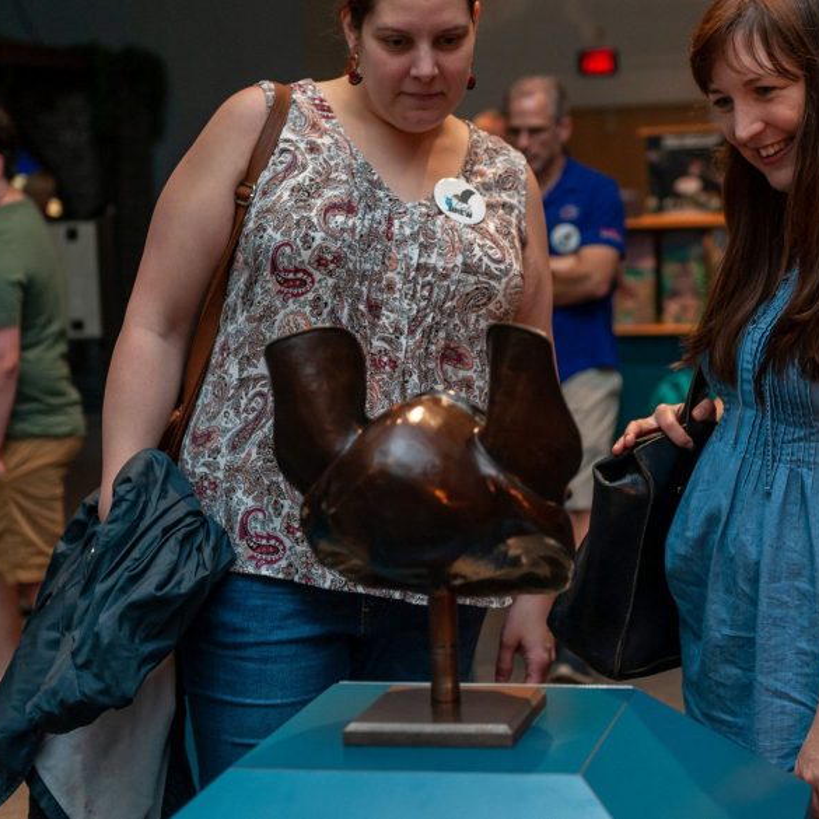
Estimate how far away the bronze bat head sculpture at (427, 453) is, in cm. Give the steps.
Endpoints: (274, 451), (582, 451)
Physical size ≈ 24.0 cm
Size in the image = 582 − 274 = 308 px
Focal length ≈ 1670 px
Depth = focal length × physical size / size in the image = 1670 × 24.0 / 308 = 130.1 cm
